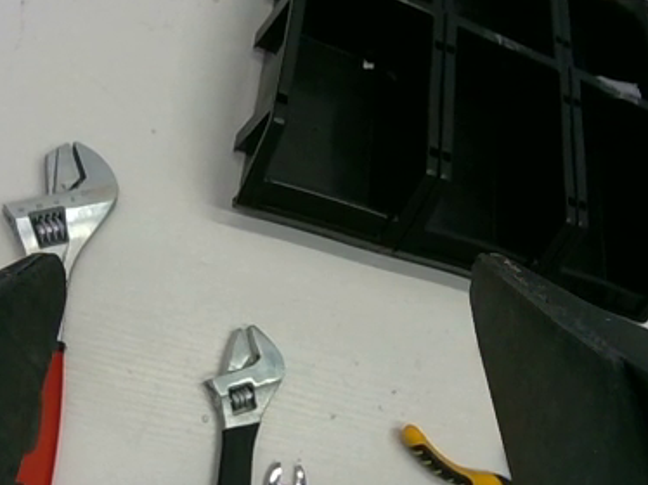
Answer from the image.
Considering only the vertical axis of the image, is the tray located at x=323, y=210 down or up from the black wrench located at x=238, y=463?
up
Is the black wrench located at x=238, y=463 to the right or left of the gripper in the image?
left
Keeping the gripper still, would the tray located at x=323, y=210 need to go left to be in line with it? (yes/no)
yes
